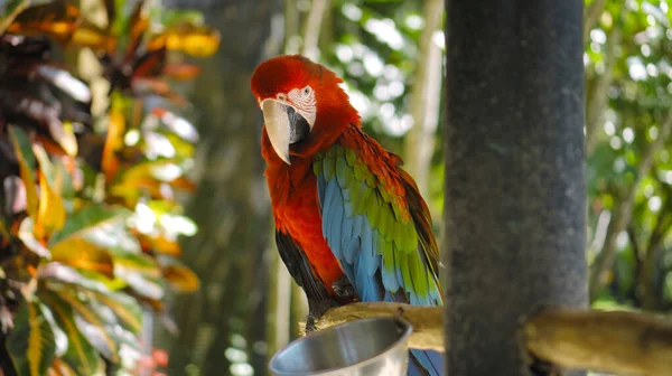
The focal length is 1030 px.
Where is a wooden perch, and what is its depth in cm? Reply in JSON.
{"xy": [411, 313], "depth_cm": 133.0}
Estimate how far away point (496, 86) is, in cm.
115.8
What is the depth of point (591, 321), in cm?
107.6
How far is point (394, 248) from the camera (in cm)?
173.1
